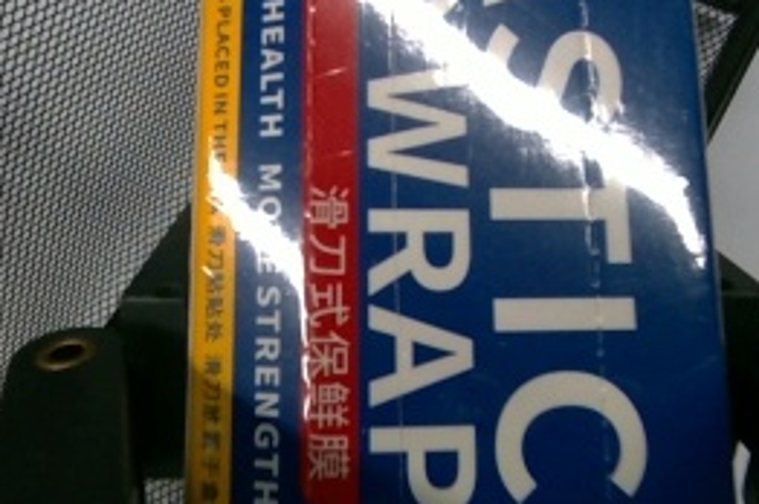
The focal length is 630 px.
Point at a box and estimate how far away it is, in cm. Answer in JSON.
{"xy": [459, 351], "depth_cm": 7.3}
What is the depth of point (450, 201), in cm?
7.6
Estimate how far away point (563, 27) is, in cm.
7.9
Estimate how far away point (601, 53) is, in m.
0.08
